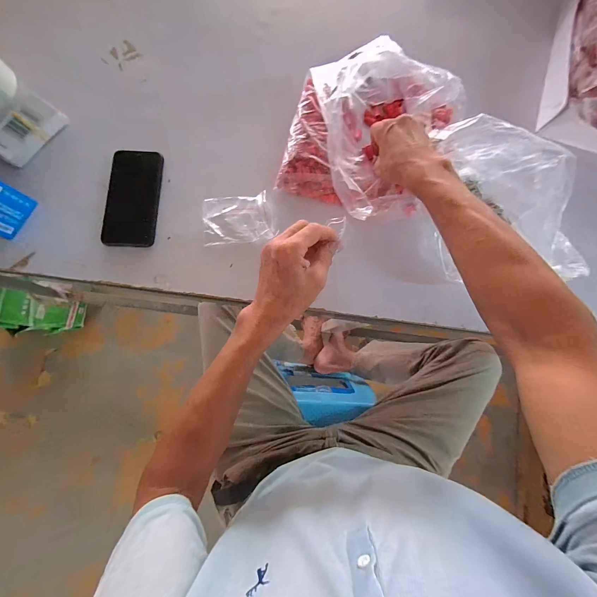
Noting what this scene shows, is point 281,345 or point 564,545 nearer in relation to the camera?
point 564,545

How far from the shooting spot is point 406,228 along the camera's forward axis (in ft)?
1.393

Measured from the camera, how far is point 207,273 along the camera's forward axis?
0.461 meters

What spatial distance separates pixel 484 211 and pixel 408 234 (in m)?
0.134

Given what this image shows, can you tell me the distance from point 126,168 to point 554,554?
634mm

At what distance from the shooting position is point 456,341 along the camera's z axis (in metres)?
0.636

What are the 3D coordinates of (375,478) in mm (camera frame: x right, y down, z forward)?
(97, 228, 350)

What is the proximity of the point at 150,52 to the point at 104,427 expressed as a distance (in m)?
1.432

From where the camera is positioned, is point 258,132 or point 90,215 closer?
point 90,215

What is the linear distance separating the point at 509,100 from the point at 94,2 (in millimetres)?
804

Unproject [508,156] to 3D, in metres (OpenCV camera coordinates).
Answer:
(0.322, -0.217, 0.424)

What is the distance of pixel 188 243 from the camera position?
44.9cm

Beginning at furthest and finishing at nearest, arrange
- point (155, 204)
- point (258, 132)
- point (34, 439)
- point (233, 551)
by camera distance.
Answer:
1. point (34, 439)
2. point (258, 132)
3. point (155, 204)
4. point (233, 551)

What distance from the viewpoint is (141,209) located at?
427 millimetres

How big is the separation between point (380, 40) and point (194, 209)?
0.457 metres

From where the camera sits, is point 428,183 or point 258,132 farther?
point 258,132

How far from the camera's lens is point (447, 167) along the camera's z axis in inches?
13.38

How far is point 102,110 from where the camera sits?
0.494m

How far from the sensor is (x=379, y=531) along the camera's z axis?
0.256 m

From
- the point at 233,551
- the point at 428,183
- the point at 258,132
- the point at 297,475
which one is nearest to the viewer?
the point at 233,551

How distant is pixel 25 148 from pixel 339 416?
29.30 inches

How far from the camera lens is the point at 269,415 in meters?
0.502

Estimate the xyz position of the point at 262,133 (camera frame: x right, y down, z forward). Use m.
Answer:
(-0.091, -0.420, 0.707)
